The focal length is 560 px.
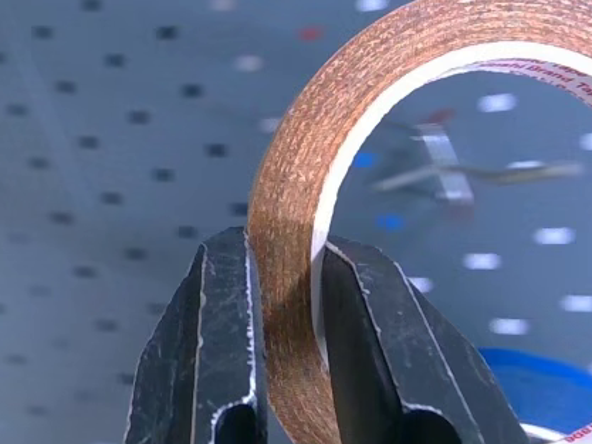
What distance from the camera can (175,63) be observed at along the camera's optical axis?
0.192 metres

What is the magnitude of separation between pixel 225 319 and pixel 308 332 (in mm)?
33

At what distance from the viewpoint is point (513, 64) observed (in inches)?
4.29

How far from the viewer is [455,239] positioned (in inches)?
7.40

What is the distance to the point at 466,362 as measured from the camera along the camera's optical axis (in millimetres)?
69

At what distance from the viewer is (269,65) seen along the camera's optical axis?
188 millimetres

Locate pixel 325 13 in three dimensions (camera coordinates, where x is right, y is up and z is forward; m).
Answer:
(0.010, 0.069, 0.182)

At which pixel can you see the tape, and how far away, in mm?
[362, 75], 100 mm

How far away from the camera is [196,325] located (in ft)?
0.223

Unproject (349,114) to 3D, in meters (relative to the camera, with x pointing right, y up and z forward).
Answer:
(0.009, 0.019, 0.100)

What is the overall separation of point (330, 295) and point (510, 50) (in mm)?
55

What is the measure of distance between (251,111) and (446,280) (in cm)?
8.6

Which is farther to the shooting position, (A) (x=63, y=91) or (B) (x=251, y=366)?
(A) (x=63, y=91)

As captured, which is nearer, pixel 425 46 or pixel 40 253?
pixel 425 46

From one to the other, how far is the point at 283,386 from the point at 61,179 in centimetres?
14.6

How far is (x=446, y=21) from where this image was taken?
0.328 feet

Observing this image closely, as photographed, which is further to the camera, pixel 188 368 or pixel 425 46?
pixel 425 46

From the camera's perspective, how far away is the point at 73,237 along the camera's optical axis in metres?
0.212
